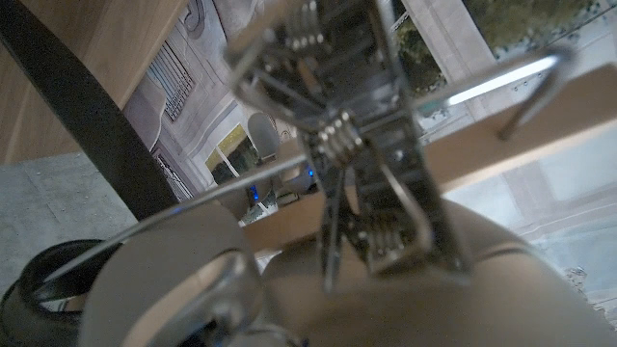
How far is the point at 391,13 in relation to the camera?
0.267m

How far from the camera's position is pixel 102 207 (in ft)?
2.014

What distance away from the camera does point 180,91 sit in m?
0.505

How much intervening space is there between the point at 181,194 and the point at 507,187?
2.321 ft

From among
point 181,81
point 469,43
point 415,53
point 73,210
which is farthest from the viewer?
point 73,210

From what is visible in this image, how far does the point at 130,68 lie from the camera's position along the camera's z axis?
1.527ft

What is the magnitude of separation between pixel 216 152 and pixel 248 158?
3.53 inches

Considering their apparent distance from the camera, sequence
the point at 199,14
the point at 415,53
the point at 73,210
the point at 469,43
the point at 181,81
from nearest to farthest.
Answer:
the point at 469,43 < the point at 415,53 < the point at 199,14 < the point at 181,81 < the point at 73,210

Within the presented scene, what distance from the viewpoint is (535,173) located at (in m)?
0.259

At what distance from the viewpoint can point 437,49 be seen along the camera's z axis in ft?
0.819

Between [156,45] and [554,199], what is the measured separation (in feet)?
2.313

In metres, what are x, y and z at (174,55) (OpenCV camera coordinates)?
(-0.285, -0.251, 0.475)

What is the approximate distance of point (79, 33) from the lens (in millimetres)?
345

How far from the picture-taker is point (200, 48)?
1.469 ft

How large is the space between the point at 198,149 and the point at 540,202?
2.105 feet

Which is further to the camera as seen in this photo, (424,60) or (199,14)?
(199,14)

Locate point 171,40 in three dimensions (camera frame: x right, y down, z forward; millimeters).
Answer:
(-287, -274, 463)

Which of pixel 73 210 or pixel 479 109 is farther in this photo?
pixel 73 210

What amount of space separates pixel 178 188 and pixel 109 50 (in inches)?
12.97

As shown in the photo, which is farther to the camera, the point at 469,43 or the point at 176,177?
the point at 176,177

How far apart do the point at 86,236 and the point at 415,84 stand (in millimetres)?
810

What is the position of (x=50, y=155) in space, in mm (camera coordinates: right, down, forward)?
(-666, -56, 565)

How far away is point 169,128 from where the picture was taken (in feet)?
1.849
